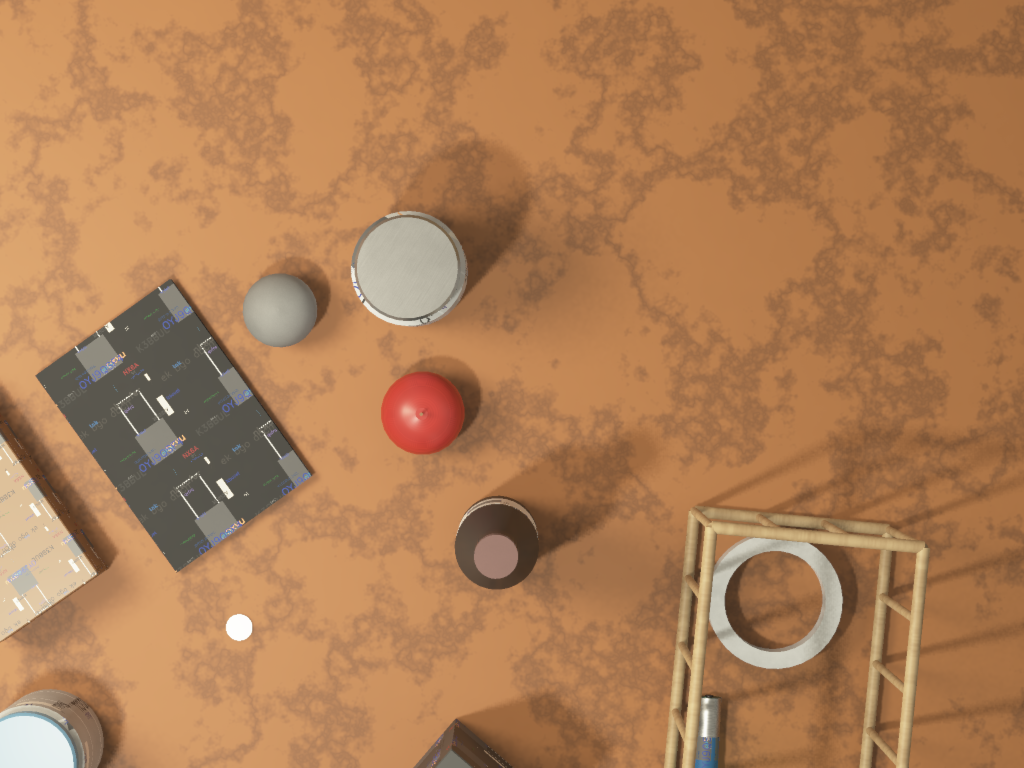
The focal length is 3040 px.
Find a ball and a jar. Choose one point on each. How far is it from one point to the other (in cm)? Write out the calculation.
Ball: pixel (279, 310), depth: about 224.2 cm
Jar: pixel (409, 269), depth: about 216.4 cm
Offset across the image: about 10.2 cm
Depth offset = 224.2 - 216.4 = 7.8 cm
Straight-line distance = sqrt(offset across the image^2 + depth offset^2) = sqrt(10.2^2 + 7.8^2) = 12.8 cm
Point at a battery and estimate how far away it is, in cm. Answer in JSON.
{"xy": [708, 732], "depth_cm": 228.4}
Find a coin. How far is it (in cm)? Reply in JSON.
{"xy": [239, 627], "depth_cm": 229.9}
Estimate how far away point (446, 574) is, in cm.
230.1
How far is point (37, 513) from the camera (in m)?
2.241
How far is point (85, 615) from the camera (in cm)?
230.1
